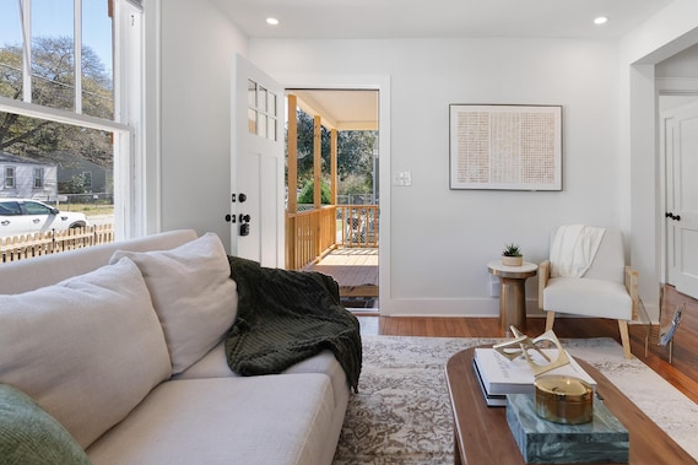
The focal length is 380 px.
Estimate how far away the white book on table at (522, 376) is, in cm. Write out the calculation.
Edge pixels: (480, 379), (594, 379)
Real span ~ 36.2 cm
Span in pixels = 594 - 480 = 114 px
Distance = focal length * real span / span in pixels = 380 * 36.2 / 114 = 120.7 cm
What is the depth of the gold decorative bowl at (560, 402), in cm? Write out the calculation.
Edge pixels: (534, 399), (593, 399)
Real span ~ 15.2 cm
Span in pixels = 593 - 534 = 59 px
Distance = focal length * real span / span in pixels = 380 * 15.2 / 59 = 97.9 cm
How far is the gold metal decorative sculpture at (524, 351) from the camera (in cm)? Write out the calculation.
Edge pixels: (509, 326), (569, 363)
Real span ~ 23.6 cm
Span in pixels = sqrt((569 - 509)**2 + (363 - 326)**2) = 70 px
Distance = focal length * real span / span in pixels = 380 * 23.6 / 70 = 128.1 cm
